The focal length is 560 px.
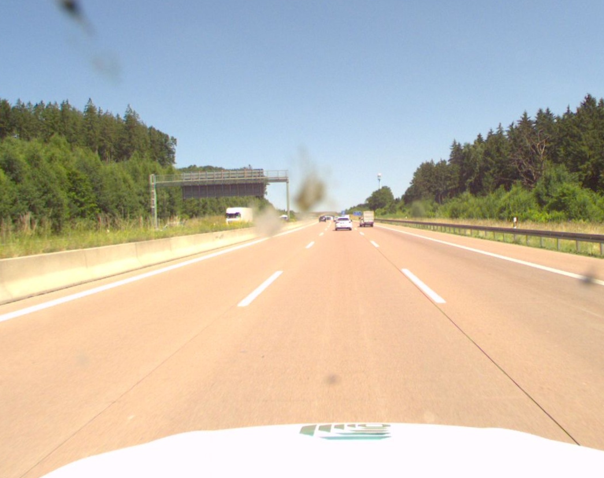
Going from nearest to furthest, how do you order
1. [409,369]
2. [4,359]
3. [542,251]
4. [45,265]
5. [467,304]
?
1. [409,369]
2. [4,359]
3. [467,304]
4. [45,265]
5. [542,251]

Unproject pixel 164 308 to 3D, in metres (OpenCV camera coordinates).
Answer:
(-2.32, 1.15, 9.88)

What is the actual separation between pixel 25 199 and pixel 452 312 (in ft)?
224

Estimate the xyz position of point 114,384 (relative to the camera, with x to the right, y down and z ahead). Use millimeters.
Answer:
(-1704, 1309, 5350)

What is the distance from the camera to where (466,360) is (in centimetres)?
573

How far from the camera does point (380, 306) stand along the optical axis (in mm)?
9316

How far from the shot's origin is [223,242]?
30.5 metres

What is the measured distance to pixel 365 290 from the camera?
37.6 ft

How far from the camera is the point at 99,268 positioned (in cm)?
1529

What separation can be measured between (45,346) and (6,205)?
66.0 meters

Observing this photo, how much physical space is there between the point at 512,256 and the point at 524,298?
9.76 m

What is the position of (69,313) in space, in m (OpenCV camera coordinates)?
(-3.80, 1.19, 9.59)

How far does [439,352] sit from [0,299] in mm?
8507

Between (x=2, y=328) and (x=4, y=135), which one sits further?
(x=4, y=135)

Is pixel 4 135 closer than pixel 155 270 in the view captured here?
No

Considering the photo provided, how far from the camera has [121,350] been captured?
22.2 ft

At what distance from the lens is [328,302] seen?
32.8 feet

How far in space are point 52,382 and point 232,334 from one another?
2.45 metres

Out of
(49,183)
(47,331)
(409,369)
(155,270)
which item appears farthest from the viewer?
(49,183)

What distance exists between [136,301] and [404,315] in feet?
17.1

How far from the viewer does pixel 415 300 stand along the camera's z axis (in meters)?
9.98

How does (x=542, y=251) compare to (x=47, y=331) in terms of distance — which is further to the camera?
(x=542, y=251)

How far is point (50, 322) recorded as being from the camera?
881 cm
